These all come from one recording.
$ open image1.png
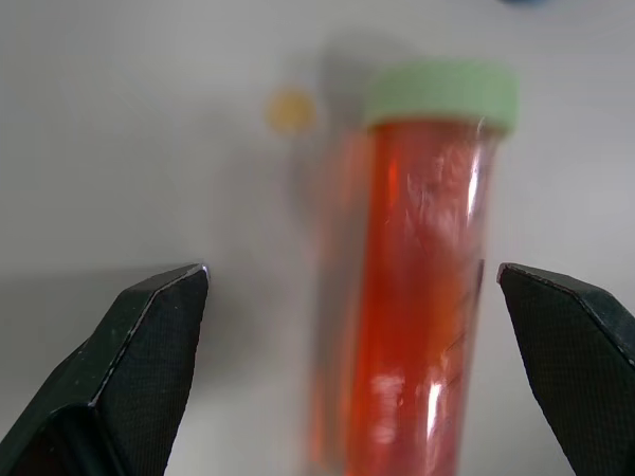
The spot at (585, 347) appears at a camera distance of 7.0 cm.
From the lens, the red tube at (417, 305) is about 10.1 cm away.
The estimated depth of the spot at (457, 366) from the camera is 10.5 cm.
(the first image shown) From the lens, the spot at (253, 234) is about 12.2 cm away.
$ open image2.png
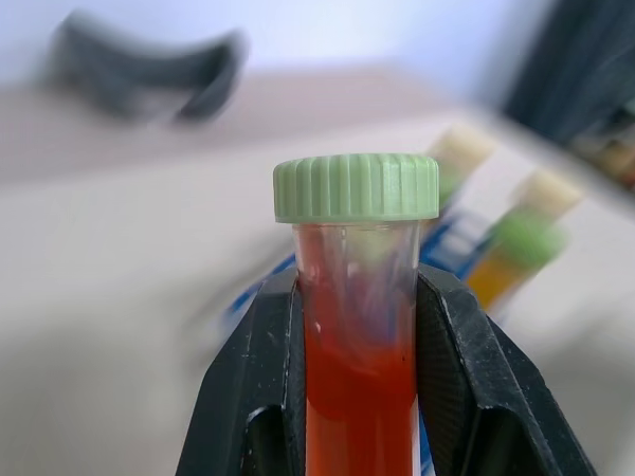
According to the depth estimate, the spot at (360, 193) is 7.7 cm from the camera.
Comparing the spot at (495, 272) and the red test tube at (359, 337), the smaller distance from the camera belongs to the red test tube at (359, 337).
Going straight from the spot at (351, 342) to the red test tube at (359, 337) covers 0.2 cm.
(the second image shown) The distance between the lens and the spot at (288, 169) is 8.6 cm.
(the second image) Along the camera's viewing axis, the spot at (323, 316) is 8.2 cm out.
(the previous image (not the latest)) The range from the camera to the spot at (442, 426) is 10.5 cm.
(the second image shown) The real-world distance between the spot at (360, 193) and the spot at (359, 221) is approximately 0.5 cm.
